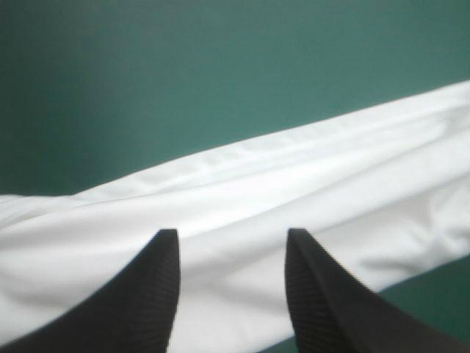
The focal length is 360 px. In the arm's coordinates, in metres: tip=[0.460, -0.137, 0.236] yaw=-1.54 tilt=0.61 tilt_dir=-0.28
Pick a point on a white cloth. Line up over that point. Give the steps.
White cloth: pixel (374, 179)
Going straight down, the gripper lands at: (193, 246)
Error right in the picture: about 0.151 m
Error up in the picture: about 0.048 m
Picture right, in the arm's axes = (cos(yaw), sin(yaw)) = (cos(-1.54), sin(-1.54)) = (0.031, -1.000)
Picture up, in the arm's axes = (-sin(yaw), cos(yaw)) = (1.000, 0.031)
Move = error right * picture right + error up * picture up = 0.151 * (0.031, -1.000) + 0.048 * (1.000, 0.031) = (0.053, -0.150) m
Target = tip + move = (0.460, -0.137) + (0.053, -0.150) = (0.513, -0.287) m
Length of the move = sqrt(0.053^2 + (-0.150)^2) = 0.159 m
Already lined up (within 0.02 m)? 0.159 >= 0.02, so no
